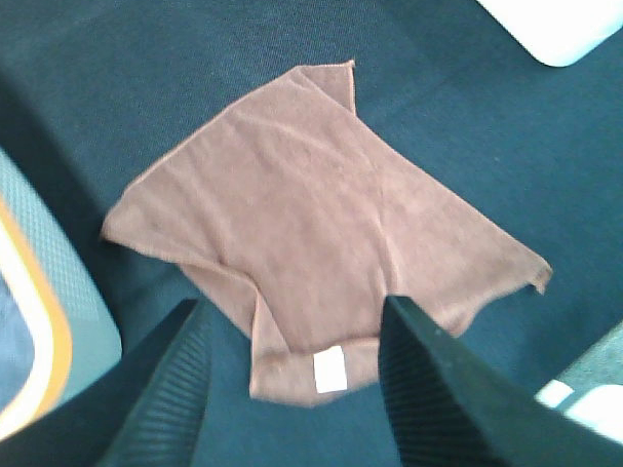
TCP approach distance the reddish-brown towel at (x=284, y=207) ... 36.4 cm
